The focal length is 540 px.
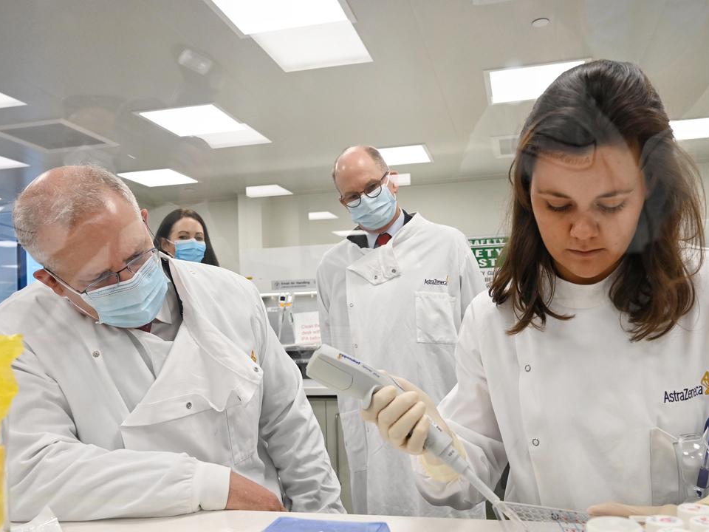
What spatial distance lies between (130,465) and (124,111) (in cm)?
98

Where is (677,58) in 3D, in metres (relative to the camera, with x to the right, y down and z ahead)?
(0.74, -0.48, 1.20)

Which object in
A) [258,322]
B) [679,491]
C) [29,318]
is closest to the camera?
[679,491]

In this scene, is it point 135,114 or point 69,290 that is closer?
point 69,290

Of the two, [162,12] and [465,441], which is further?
[162,12]

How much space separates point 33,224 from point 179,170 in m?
0.43

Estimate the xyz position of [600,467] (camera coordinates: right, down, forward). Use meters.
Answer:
(0.43, 0.35, 0.92)

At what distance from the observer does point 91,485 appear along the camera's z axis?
1048 mm

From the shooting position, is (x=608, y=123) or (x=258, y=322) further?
(x=258, y=322)

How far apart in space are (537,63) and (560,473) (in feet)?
2.98

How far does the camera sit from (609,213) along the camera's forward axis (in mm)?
912

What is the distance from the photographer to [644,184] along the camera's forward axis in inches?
36.4

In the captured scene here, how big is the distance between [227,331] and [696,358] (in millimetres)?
1036

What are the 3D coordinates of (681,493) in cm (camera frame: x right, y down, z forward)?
(56, 39, 89)

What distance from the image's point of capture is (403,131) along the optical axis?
1.43 meters

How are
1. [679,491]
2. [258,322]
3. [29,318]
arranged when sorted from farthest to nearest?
[258,322]
[29,318]
[679,491]

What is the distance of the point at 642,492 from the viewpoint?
2.96 ft

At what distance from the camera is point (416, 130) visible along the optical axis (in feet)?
4.64

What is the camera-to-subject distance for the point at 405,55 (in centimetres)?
136

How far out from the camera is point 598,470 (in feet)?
3.03

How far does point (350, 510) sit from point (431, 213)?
821mm

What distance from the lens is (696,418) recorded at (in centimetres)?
90

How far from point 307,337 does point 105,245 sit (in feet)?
1.98
